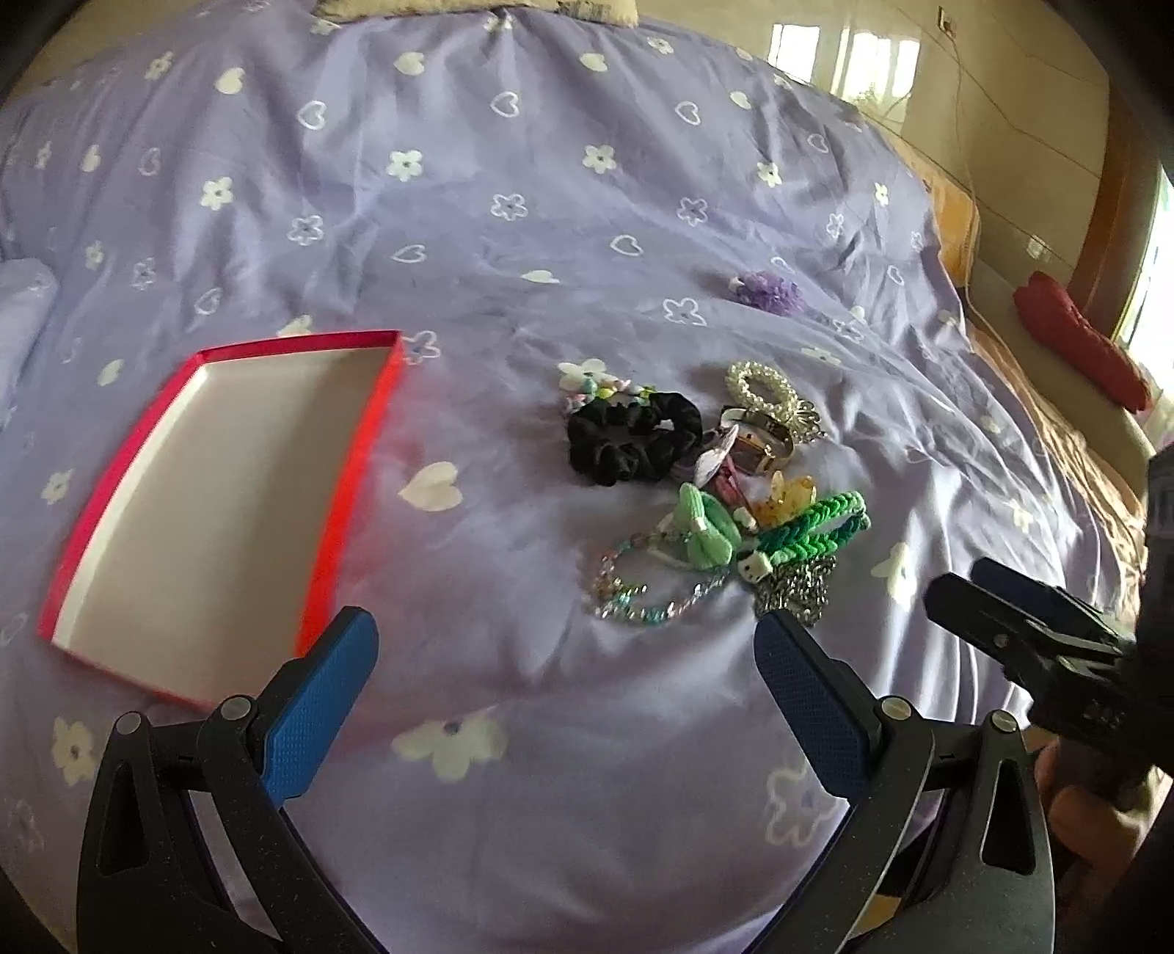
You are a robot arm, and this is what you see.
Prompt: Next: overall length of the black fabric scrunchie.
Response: The object referred to as the black fabric scrunchie is roughly 3.2 in long.

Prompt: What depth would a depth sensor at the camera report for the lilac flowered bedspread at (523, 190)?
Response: The lilac flowered bedspread has a depth from the camera of 18.5 in.

